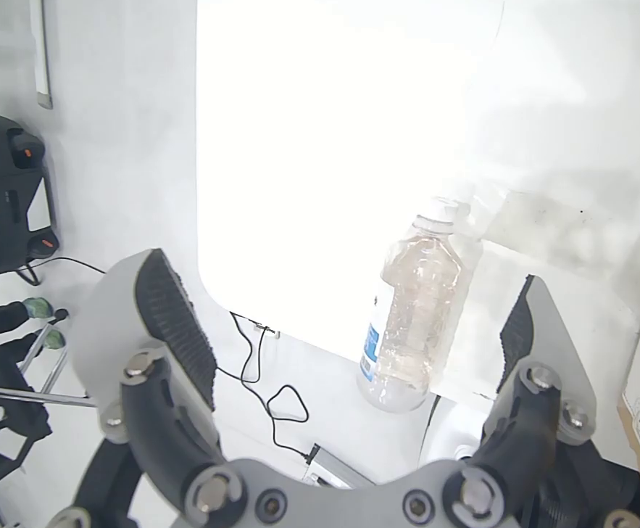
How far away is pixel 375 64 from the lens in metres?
0.27

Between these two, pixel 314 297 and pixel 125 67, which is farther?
pixel 125 67

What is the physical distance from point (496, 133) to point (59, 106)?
5.787 feet

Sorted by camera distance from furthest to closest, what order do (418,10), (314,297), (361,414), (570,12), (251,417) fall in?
(251,417), (361,414), (314,297), (418,10), (570,12)

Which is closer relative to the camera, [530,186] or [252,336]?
[530,186]

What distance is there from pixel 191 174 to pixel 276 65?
3.258ft

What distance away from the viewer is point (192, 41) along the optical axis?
42.12 inches

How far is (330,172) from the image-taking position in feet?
1.04

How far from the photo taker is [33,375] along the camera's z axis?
83.43 inches

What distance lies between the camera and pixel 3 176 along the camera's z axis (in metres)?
1.40

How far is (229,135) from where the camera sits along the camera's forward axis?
0.36 m

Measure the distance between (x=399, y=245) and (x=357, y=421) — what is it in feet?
3.41

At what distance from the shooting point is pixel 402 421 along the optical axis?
1098mm

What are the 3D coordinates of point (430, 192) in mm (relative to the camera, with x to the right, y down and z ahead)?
(92, -59, 282)

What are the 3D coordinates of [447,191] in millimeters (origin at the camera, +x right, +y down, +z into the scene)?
(104, -59, 274)

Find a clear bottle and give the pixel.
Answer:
(412, 325)

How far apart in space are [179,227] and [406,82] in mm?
1196

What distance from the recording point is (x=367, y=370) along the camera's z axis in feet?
0.95
